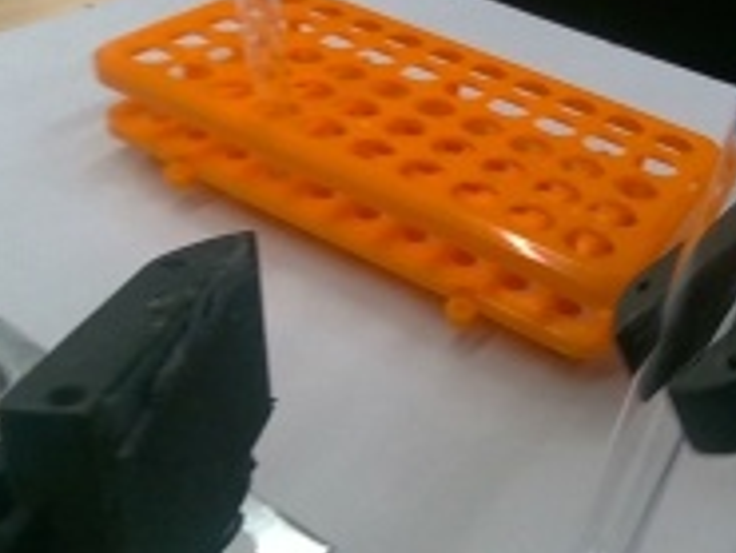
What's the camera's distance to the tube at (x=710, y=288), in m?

Approximately 0.135m

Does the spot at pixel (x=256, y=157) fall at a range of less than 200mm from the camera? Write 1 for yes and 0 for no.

0

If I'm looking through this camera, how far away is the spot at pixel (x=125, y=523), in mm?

Approximately 77mm

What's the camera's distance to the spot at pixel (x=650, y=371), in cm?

Approximately 14.7cm

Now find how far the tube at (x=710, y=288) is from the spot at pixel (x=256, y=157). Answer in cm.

Approximately 25.9cm

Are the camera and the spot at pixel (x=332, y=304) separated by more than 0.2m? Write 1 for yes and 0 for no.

1

